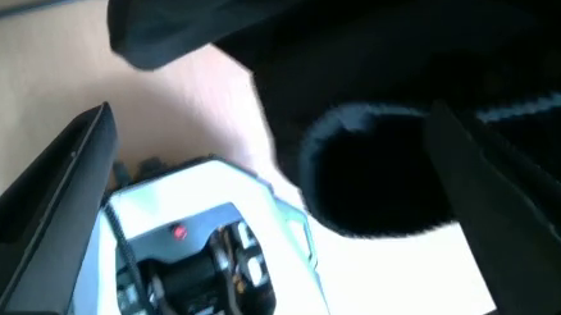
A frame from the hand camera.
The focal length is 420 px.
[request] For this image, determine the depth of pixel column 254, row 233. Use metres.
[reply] 0.970 m
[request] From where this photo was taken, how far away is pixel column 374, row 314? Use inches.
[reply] 57.5 in
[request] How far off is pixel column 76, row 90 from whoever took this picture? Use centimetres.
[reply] 95.6 cm
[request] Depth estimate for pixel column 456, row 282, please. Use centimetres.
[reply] 160.3 cm
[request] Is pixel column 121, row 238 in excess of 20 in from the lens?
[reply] Yes
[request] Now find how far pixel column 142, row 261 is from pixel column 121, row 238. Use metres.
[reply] 0.090 m
